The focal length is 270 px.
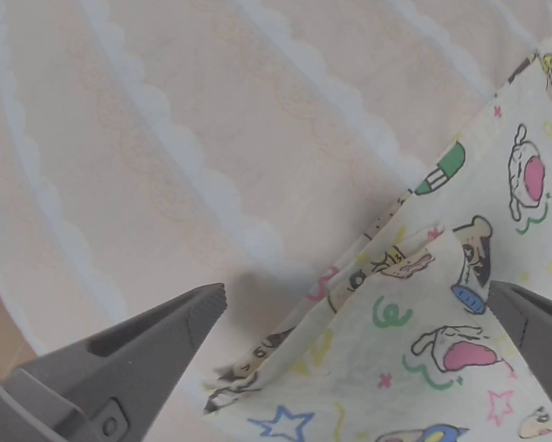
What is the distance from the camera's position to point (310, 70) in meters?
0.13

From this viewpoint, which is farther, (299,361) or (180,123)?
(180,123)

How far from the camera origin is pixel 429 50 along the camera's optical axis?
0.401 ft

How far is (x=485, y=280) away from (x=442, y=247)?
3.8 centimetres

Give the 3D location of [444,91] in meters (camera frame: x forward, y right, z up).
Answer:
(0.123, 0.093, 0.071)

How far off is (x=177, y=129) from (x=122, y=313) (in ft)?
0.31

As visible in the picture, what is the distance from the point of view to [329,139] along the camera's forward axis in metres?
0.13

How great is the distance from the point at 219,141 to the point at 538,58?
0.713 feet

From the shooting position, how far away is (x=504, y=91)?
116 mm

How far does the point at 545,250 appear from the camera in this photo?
0.394ft

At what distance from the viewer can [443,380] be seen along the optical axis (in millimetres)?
118

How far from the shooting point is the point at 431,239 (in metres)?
0.12

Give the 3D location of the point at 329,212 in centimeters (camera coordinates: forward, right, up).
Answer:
(13.0, 2.5, 0.4)

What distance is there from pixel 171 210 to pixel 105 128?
5.7 cm

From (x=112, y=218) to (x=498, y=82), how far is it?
0.23 metres

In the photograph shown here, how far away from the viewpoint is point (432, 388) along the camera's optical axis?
11.7 cm

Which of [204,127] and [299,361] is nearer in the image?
[299,361]

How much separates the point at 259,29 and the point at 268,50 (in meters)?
0.01

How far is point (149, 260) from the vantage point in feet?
0.44

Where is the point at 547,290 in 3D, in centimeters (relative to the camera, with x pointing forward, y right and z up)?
(12.1, 16.3, -5.6)
